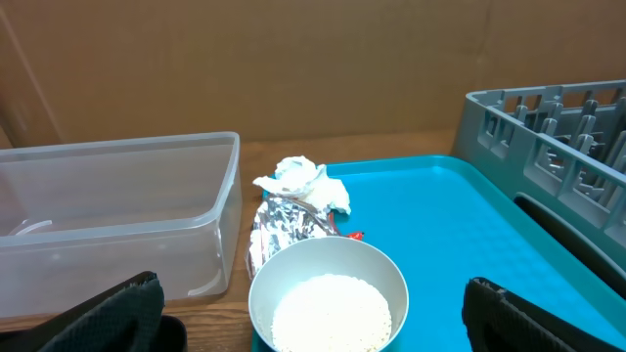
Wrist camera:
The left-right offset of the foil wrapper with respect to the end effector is 2.5 cm left.
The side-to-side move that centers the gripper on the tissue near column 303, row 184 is 1.3 cm left.
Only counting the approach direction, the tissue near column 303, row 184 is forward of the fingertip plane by 27.4 cm.
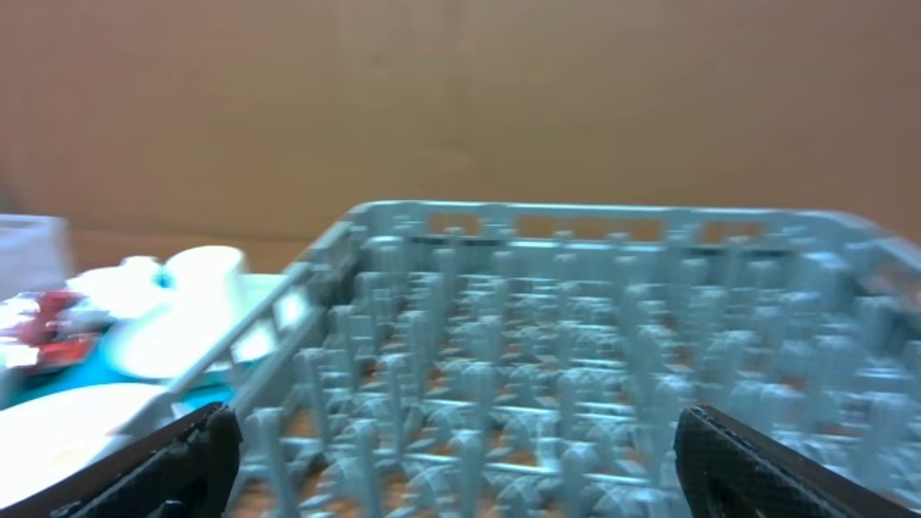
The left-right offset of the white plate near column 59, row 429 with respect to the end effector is 28.9 cm left.
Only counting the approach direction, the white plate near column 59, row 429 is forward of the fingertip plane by 18.0 cm.
